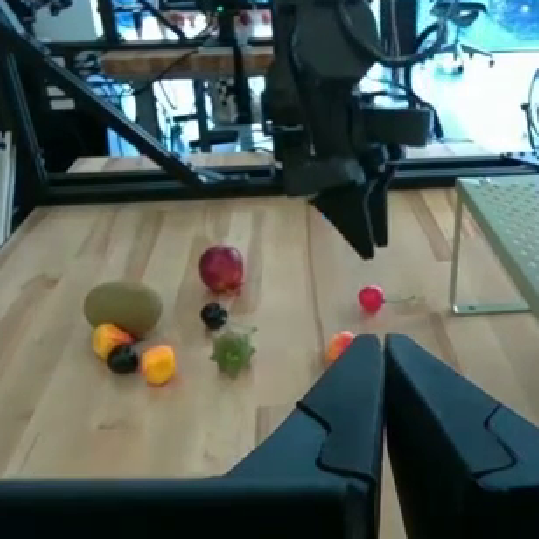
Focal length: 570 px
Is this statement false or true: the dark fruit @ (212,314) is not to the right of the kiwi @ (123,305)? Answer: False.
Using only one horizontal arrow key, which one, right or left, walks a crosshair from the kiwi onto the dark fruit @ (212,314)? Answer: Right.
